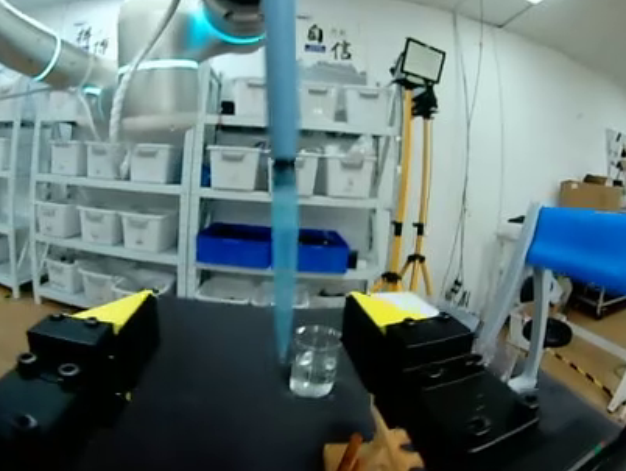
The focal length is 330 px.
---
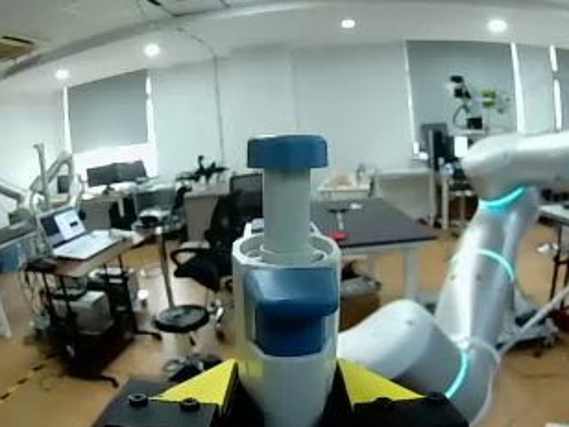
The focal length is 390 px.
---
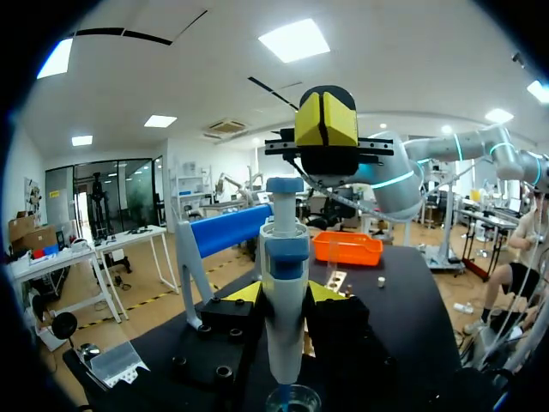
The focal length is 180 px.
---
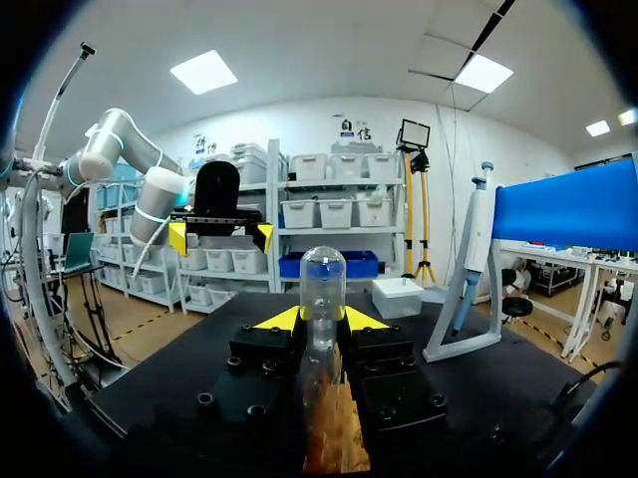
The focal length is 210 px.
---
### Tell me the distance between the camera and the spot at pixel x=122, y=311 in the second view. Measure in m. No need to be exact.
2.7 m.

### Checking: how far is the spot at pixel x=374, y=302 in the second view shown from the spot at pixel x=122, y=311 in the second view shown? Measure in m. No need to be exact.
1.8 m.

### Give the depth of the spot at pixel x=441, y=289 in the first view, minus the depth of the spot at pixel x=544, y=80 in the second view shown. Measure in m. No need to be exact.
-2.1 m.

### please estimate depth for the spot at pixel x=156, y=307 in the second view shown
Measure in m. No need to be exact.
3.0 m.

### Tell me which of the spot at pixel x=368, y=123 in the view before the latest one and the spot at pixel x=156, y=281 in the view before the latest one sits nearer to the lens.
The spot at pixel x=156, y=281 in the view before the latest one.

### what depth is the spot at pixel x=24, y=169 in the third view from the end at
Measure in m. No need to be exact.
4.8 m.

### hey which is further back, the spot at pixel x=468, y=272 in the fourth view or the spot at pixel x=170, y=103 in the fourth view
The spot at pixel x=170, y=103 in the fourth view.

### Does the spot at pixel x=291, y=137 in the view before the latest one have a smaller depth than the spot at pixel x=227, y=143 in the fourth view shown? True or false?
True.

